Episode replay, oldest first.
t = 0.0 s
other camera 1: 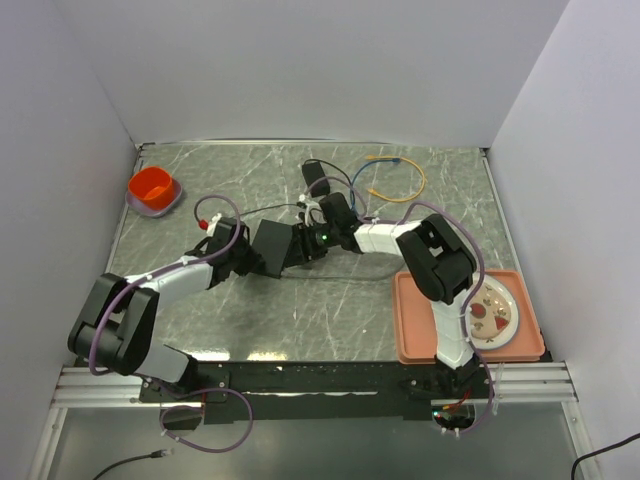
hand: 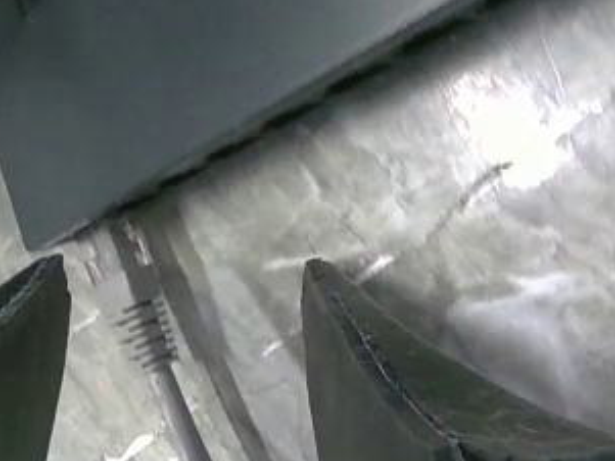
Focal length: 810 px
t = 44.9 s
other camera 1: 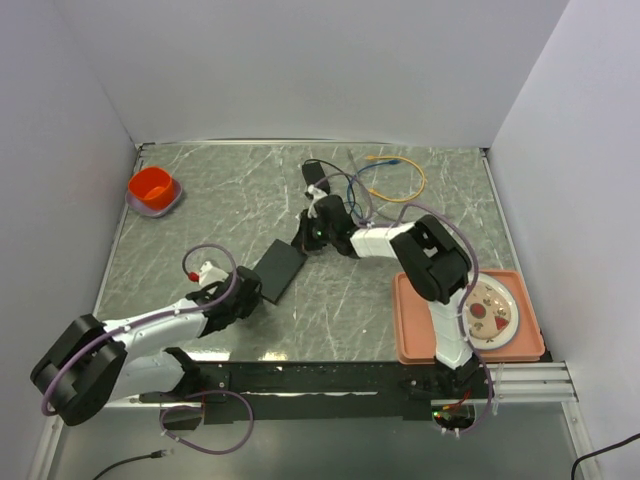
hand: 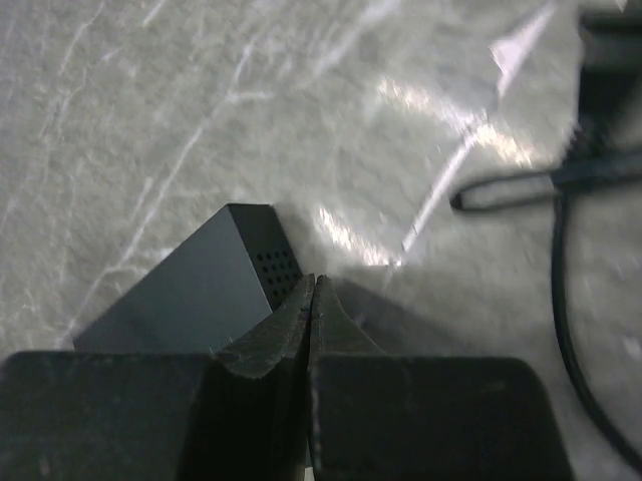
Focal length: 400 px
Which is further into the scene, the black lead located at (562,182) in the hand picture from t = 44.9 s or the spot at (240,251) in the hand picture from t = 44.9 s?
The spot at (240,251) in the hand picture from t = 44.9 s.
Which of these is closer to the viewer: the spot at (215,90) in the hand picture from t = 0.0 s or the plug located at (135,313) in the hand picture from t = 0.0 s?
The spot at (215,90) in the hand picture from t = 0.0 s.
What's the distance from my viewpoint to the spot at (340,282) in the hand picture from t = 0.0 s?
5.2 inches.
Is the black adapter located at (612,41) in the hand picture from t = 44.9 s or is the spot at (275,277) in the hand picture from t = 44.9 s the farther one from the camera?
The spot at (275,277) in the hand picture from t = 44.9 s.
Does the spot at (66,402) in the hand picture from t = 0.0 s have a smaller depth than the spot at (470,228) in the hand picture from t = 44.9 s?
No.
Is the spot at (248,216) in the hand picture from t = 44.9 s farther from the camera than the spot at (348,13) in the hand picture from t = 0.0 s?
Yes.
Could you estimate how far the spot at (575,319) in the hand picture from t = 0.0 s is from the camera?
5.2 inches.
